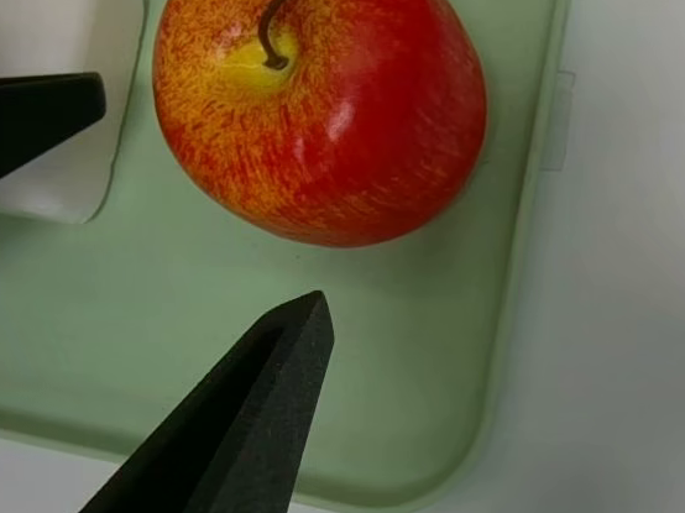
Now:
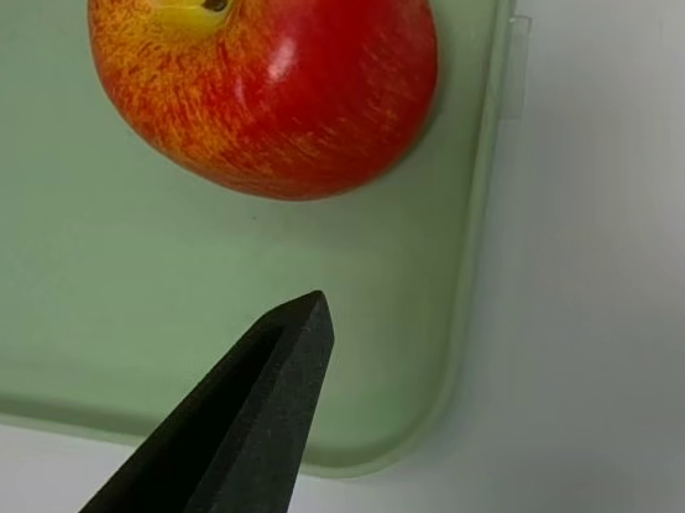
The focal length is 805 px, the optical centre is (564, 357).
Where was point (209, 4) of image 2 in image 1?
[271, 62]
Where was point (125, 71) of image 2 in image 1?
[188, 126]
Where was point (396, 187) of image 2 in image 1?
[439, 234]
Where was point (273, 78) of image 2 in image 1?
[332, 141]
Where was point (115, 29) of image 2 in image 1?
[180, 85]
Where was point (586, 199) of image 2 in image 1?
[625, 254]
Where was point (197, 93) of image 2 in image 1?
[258, 152]
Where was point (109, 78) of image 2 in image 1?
[172, 132]
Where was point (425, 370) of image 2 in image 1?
[462, 415]
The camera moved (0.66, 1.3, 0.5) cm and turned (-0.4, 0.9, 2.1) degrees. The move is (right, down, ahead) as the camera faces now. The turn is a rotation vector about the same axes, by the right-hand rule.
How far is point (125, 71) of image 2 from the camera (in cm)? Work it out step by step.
Match in image 1: (188, 126)
Lens distortion: small
Without the rotation = (188, 126) rotated by (0.4, -0.9, -2.1) degrees = (163, 132)
Disparity in y = 132 - 71 = 61 px
Pixels from centre = 132 - 357 = -225 px
Depth = (focal length · move down - pixels from centre · move ahead) / disparity = (805 · 1.3 - (-225) · 0.5) / 61 = (1046.5 - (-112.5)) / 61 = 1159 / 61 = 19.0 cm
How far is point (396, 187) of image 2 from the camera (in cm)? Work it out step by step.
Match in image 1: (439, 234)
Lens distortion: small
Without the rotation = (439, 234) rotated by (0.4, -0.9, -2.1) degrees = (421, 233)
Disparity in y = 233 - 187 = 46 px
Pixels from centre = 233 - 357 = -124 px
Depth = (focal length · move down - pixels from centre · move ahead) / disparity = (805 · 1.3 - (-124) · 0.5) / 46 = (1046.5 - (-62)) / 46 = 1108.5 / 46 = 24.1 cm
